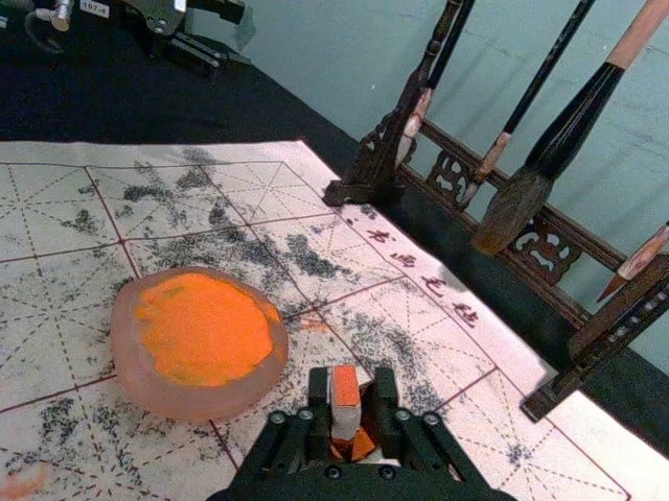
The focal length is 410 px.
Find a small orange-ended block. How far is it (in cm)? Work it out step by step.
Location: (345, 391)
Edges: (345, 365), (345, 439)
Apparent size = 439 - 365 = 74 px
True size: about 2.6 cm
Depth = focal length * true size / apparent size = 410 * 2.6 / 74 = 14.4 cm
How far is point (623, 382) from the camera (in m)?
0.332
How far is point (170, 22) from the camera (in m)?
0.296
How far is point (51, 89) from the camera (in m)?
0.413
